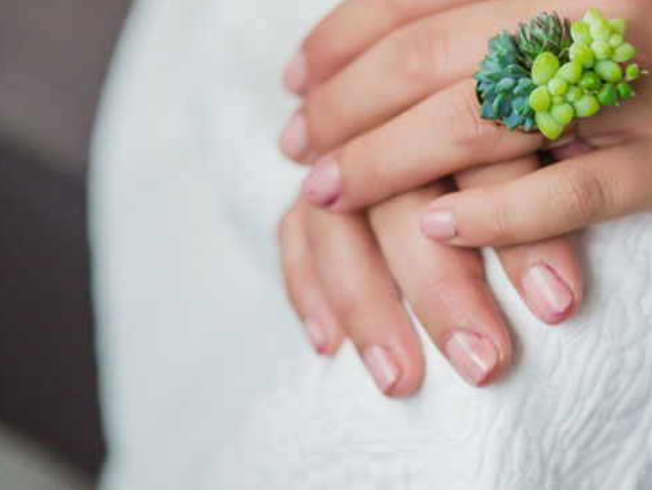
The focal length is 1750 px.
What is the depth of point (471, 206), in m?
0.425
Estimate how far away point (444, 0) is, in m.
0.460
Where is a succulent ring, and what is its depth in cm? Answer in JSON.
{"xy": [556, 72], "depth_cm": 40.5}
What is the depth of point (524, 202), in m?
0.422
